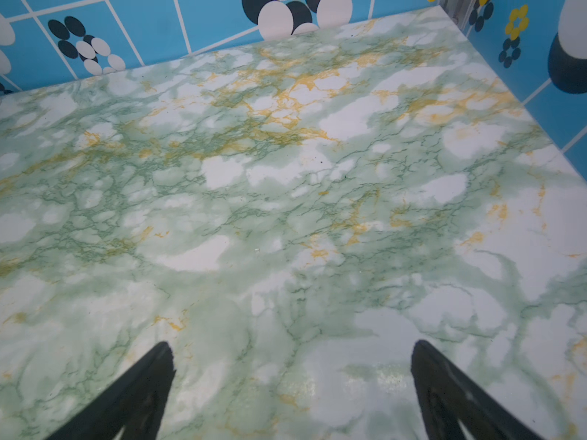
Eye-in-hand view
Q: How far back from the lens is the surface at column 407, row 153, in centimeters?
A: 23.6 centimeters
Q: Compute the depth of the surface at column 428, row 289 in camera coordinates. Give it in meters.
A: 0.180 meters
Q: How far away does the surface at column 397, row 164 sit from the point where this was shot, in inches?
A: 9.1 inches
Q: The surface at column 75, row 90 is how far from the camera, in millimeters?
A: 358 millimeters
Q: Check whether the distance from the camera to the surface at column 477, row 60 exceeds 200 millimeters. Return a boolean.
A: True
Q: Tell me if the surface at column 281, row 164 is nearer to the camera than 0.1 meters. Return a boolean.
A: False
